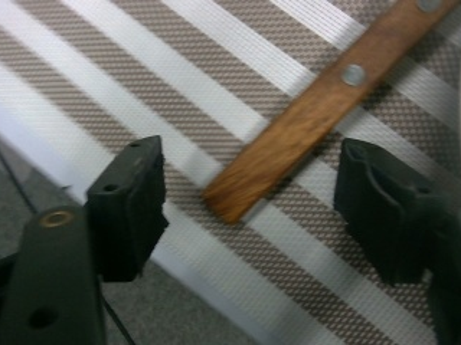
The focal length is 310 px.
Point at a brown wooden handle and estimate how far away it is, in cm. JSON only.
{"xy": [297, 130], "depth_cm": 9.8}
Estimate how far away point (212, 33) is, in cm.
11.5
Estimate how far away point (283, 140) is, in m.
0.099
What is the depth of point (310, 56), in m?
0.110
